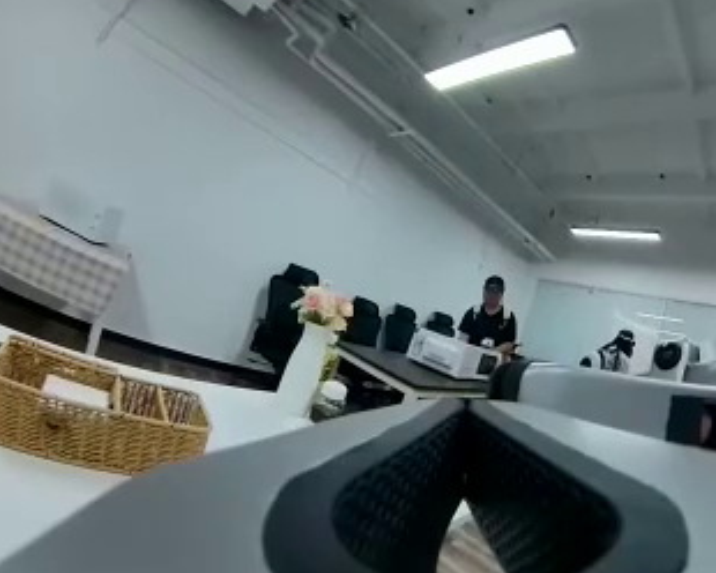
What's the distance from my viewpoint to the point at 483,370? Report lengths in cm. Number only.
257.0
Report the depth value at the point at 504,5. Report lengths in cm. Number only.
214.3
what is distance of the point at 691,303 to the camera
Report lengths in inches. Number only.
133.9
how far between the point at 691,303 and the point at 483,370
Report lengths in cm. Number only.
364.7
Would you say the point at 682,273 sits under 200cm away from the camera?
no
